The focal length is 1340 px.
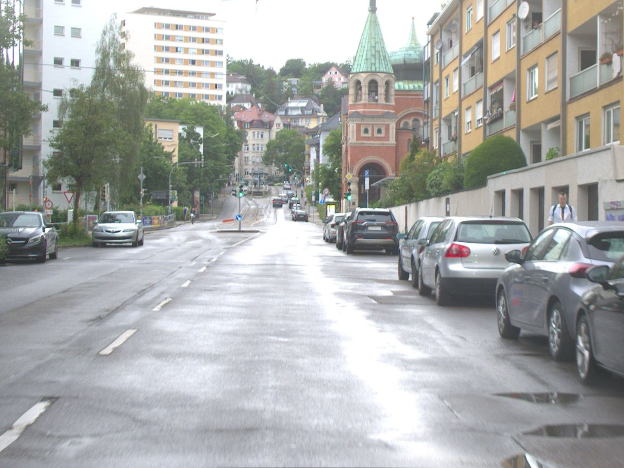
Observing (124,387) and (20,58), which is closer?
(124,387)

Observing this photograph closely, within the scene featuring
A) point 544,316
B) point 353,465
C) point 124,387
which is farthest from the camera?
point 544,316

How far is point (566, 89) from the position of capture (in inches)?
2023

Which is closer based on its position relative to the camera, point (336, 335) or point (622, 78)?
point (336, 335)

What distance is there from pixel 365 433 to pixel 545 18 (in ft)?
183

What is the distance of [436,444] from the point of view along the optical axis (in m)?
8.80

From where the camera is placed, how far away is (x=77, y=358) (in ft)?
41.1

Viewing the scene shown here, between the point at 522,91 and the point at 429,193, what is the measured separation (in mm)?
9164

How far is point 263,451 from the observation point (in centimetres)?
825

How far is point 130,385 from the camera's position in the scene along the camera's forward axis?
35.8 feet

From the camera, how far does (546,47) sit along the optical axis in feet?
180

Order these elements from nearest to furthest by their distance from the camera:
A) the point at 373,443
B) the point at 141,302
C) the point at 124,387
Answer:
1. the point at 373,443
2. the point at 124,387
3. the point at 141,302

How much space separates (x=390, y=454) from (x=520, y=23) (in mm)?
55317

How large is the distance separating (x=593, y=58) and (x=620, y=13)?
4665 mm

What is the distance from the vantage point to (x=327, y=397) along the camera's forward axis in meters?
10.6

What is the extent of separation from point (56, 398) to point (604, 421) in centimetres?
411

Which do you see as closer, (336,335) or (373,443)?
(373,443)

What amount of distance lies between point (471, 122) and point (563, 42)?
80.9 ft

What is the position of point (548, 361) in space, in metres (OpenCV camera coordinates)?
(2.35, 1.25, 13.24)

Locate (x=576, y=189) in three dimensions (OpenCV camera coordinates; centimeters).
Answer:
(586, -97, 2961)

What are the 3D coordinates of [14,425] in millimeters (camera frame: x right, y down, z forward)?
(-2008, 1285, 9010)

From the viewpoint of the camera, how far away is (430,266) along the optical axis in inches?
959

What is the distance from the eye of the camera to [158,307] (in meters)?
19.0
